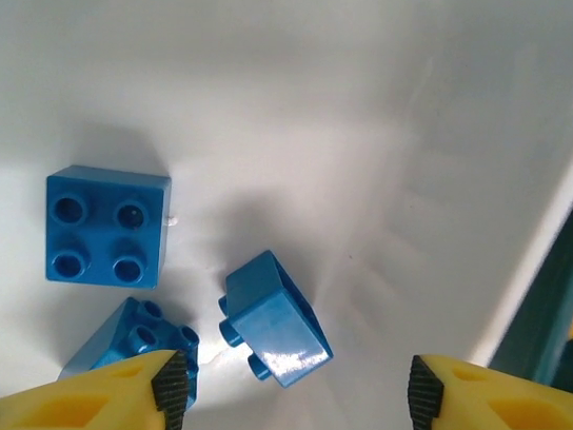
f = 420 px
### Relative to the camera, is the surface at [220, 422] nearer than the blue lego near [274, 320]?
No

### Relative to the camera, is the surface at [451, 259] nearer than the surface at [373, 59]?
Yes

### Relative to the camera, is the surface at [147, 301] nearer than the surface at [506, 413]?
No

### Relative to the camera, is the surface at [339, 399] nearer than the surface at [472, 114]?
No

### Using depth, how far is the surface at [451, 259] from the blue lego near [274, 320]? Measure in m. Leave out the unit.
0.054

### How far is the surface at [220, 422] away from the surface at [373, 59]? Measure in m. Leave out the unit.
0.149

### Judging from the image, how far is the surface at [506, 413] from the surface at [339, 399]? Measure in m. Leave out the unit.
0.082

